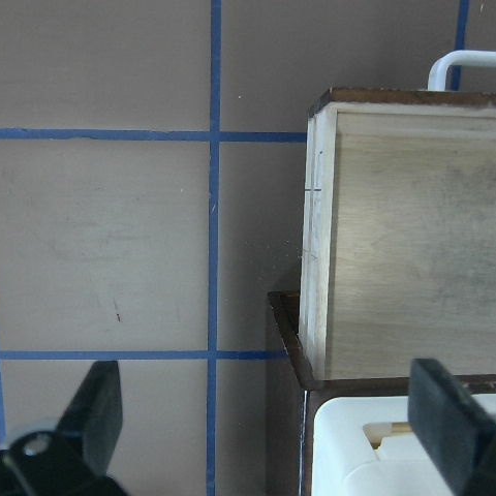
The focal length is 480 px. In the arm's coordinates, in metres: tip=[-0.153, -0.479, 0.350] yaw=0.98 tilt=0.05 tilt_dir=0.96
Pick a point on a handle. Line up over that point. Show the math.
Handle: at (462, 57)
Where the gripper would land: (233, 214)
Offset right in the image ≈ 0.158 m
Offset up in the image ≈ 0.129 m
Image right, in the arm's axes = (cos(yaw), sin(yaw)) = (cos(0.98), sin(0.98)) = (0.557, 0.830)
Image up, in the arm's axes = (-sin(yaw), cos(yaw)) = (-0.830, 0.557)
Move = offset right * image right + offset up * image up = 0.158 * (0.557, 0.830) + 0.129 * (-0.830, 0.557) = (-0.019, 0.203) m
New position = tip + move = (-0.153, -0.479) + (-0.019, 0.203) = (-0.172, -0.276) m
Length of the move = sqrt((-0.019)^2 + 0.203^2) = 0.204 m
Lined up before moving (within 0.02 m)? 0.204 >= 0.02, so no
